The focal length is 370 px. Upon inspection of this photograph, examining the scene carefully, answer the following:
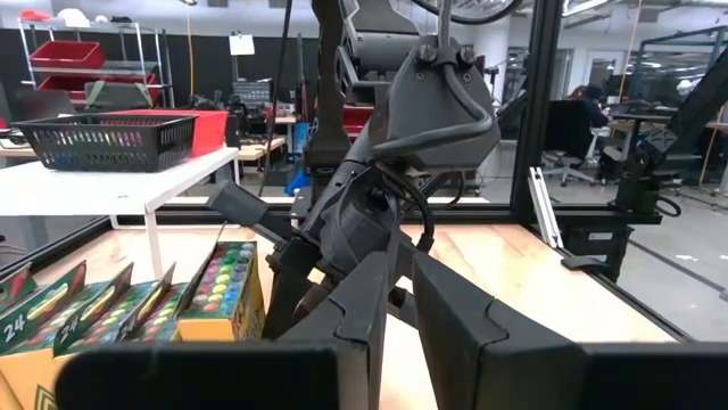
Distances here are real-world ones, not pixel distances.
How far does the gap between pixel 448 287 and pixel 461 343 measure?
16 mm

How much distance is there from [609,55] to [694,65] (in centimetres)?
86.4

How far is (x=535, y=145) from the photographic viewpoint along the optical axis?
645mm

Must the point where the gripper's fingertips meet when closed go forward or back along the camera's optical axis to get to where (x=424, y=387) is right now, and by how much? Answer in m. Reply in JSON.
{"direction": "forward", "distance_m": 0.186}

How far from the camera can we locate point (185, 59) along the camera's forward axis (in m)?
3.618

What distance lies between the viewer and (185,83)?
362.9cm

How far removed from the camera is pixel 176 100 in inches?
142.93

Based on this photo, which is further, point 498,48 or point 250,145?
point 498,48

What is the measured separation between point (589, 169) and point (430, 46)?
4218mm

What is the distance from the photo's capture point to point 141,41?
11.830 feet

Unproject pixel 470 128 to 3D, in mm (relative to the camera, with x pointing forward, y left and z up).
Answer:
(191, -54, 42)

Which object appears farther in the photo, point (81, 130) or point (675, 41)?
point (675, 41)

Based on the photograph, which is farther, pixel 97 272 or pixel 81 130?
pixel 97 272

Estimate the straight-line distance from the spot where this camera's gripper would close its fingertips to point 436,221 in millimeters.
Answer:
581

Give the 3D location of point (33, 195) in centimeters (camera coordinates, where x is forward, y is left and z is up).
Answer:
(31.7, 29.0, 1.1)

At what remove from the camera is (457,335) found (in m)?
0.068

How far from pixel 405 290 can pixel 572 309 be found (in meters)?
0.253

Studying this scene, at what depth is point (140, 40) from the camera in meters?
3.577

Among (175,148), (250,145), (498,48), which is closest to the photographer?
(175,148)

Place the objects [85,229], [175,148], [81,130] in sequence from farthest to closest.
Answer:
1. [85,229]
2. [175,148]
3. [81,130]

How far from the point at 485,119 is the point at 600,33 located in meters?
4.843

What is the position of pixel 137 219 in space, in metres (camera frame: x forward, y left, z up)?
(0.642, 0.404, -0.019)

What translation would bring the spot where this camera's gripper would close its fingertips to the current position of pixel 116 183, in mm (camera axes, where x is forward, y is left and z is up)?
(250, 257, 43)

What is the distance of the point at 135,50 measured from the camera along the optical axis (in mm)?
3646

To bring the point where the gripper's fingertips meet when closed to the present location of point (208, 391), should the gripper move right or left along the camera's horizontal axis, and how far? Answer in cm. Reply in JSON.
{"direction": "left", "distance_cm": 2.6}

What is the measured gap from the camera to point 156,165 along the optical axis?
0.407 meters

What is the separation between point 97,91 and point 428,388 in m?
3.589
